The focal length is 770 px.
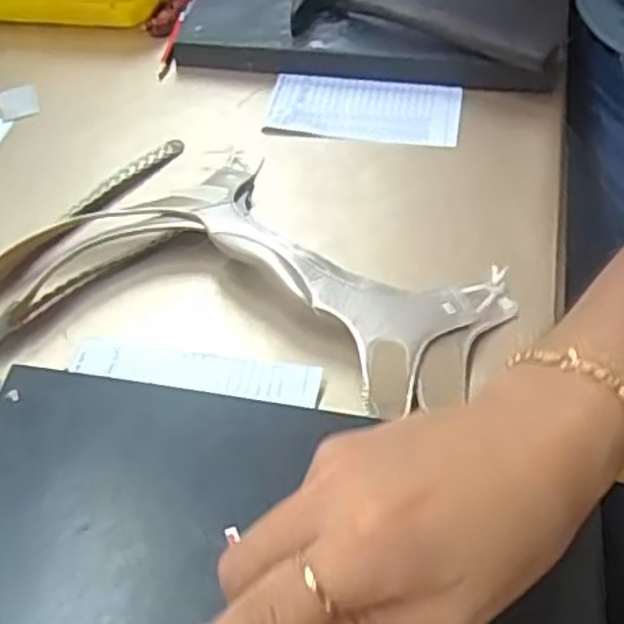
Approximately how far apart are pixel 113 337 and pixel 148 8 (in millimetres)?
346

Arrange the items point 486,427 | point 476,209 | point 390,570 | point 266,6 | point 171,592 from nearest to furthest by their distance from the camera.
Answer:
point 390,570 < point 486,427 < point 171,592 < point 476,209 < point 266,6

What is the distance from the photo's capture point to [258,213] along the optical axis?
20.52 inches

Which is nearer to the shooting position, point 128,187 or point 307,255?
point 307,255

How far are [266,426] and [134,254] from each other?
16.4 cm

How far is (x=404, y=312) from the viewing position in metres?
0.437

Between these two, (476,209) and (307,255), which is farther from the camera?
(476,209)

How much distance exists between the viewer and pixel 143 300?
47.5 centimetres

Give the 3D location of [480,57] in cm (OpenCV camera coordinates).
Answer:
(12.4, -18.8, 58.7)

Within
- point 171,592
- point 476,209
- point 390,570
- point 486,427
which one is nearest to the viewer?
point 390,570

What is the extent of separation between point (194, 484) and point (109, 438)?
5.3cm

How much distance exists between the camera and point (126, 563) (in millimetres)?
342

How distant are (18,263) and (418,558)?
34.2cm

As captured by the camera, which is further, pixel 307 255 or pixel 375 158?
pixel 375 158

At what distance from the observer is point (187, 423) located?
38.8 centimetres

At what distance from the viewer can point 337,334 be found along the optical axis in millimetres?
454

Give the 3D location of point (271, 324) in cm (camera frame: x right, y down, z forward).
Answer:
(-2.4, 0.8, 45.4)

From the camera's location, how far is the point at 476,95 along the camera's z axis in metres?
0.600

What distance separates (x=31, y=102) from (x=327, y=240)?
0.278 m

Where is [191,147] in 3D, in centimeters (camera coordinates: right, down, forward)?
(-8.9, -12.2, 56.8)

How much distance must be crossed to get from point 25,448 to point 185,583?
0.372 ft

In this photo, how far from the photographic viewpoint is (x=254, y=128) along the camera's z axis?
574mm

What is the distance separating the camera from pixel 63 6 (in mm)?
650
